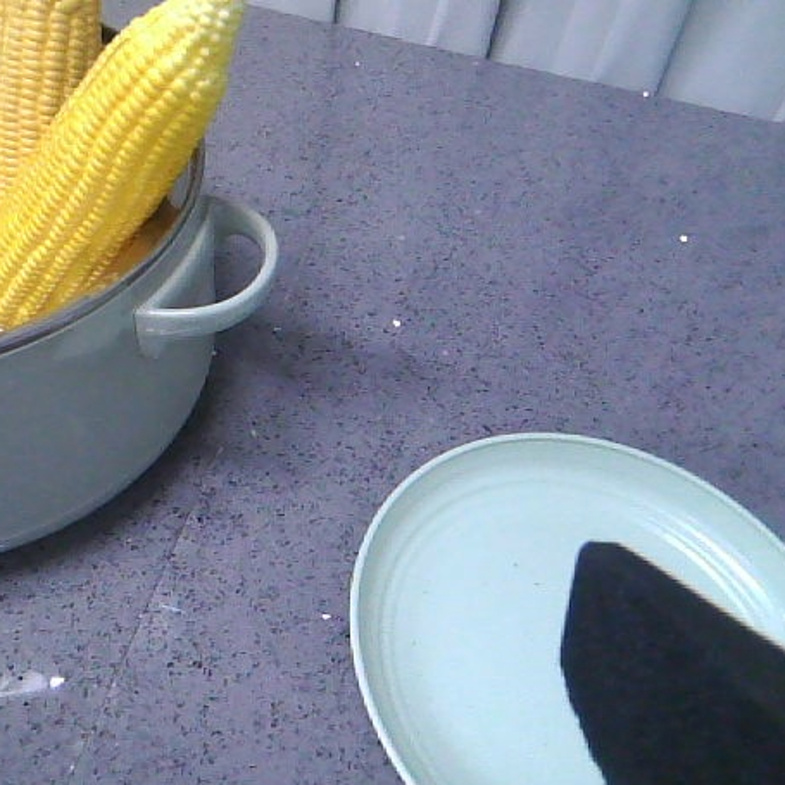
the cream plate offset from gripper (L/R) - 0.086 m right
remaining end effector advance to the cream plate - 0.220 m
